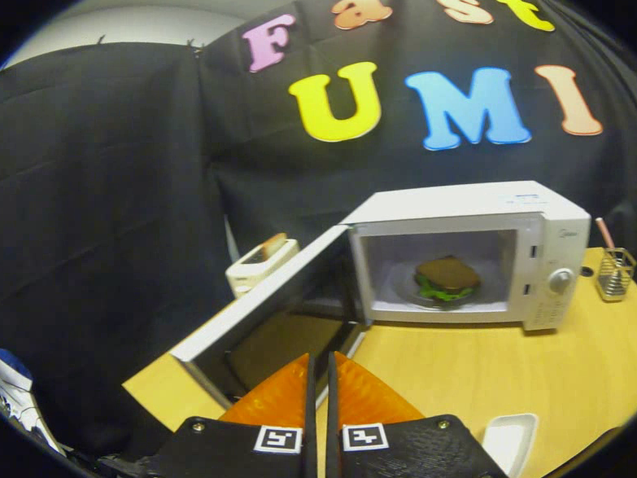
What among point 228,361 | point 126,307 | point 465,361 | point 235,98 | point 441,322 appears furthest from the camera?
point 235,98

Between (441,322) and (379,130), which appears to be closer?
(441,322)

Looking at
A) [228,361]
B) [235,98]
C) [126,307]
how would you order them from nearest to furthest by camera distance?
[228,361] → [126,307] → [235,98]

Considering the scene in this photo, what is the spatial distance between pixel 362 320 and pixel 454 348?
189 mm

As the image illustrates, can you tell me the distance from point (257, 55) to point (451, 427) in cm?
121.9

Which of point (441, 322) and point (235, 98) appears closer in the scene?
point (441, 322)

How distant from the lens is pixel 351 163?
81.0cm

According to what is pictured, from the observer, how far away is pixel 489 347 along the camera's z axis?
34.8 centimetres

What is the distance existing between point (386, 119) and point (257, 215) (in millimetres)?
621

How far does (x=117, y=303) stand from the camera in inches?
27.89

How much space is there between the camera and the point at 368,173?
797 millimetres

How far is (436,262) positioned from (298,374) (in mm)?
481

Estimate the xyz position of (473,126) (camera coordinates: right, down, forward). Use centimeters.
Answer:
(44.7, -38.1, 61.3)

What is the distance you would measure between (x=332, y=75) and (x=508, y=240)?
0.779m

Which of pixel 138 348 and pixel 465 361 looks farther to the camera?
pixel 138 348

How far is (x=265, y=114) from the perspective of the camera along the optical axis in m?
0.872

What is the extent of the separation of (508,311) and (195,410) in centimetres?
59.1

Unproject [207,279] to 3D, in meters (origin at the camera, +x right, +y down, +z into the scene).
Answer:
(-0.468, 0.191, 1.036)

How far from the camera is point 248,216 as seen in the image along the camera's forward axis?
103.9 centimetres

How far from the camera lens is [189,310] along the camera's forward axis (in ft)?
3.139

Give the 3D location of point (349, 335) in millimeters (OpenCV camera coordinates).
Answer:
(54, 195, 438)

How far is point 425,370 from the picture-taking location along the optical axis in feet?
1.154

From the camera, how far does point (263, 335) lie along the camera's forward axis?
243mm
